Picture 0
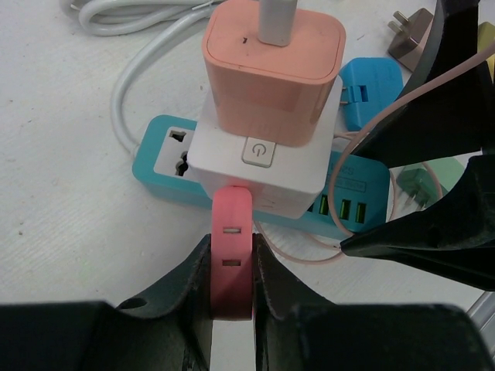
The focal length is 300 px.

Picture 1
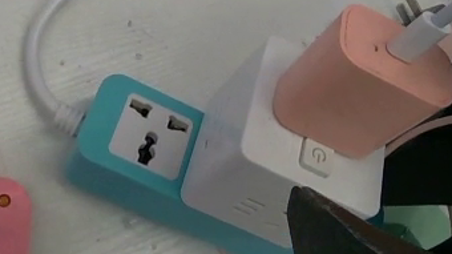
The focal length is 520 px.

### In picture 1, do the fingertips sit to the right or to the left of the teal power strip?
right

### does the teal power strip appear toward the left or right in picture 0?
right

